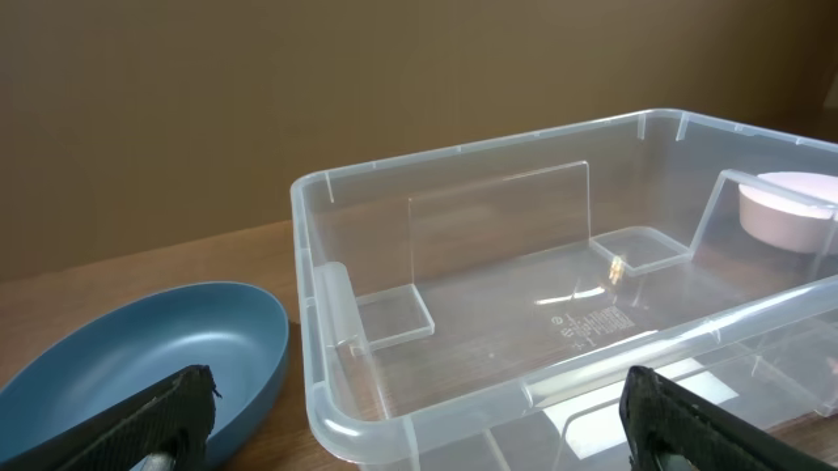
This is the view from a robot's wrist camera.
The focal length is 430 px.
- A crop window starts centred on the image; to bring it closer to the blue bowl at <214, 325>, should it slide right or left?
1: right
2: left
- 2
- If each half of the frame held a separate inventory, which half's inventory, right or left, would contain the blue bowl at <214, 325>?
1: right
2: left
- 2
